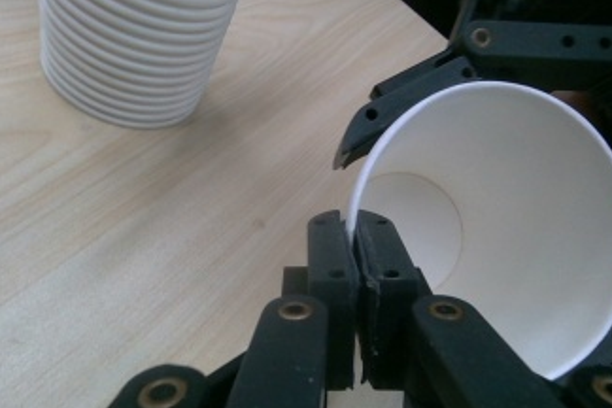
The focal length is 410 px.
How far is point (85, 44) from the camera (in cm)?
15.7
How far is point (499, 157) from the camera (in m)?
0.10
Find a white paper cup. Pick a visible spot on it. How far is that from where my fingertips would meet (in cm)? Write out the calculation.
Where the fingertips would meet: at (343, 246), depth ≈ 11.4 cm
White paper cup: at (131, 44), depth ≈ 15.6 cm
Ahead = object depth - fingertip depth = 15.6 - 11.4 = 4.2 cm
Right of the fingertips ≈ -7.7 cm
Down from the fingertips ≈ -7.5 cm
Distance = √(ahead² + right² + down²) = √(4.2² + (-7.7)² + (-7.5)²) = 11.5 cm
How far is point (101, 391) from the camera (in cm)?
12.8
